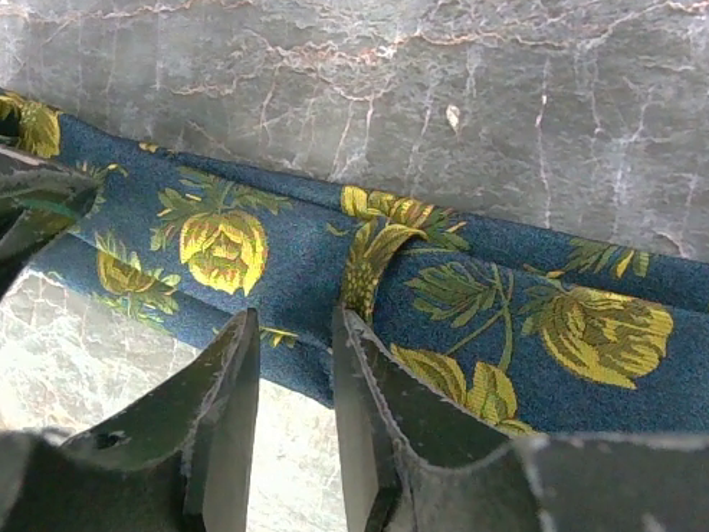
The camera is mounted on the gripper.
more distant: point [23, 288] or point [515, 285]: point [23, 288]
depth reading for point [680, 170]: 5.2 inches
range point [291, 243] to point [23, 288]: 4.3 inches
lens-to-point [630, 414] distance: 5.1 inches
estimated 3D distance, point [693, 391] to point [680, 170]: 1.7 inches
measured distance point [256, 42] to point [630, 414]: 5.1 inches
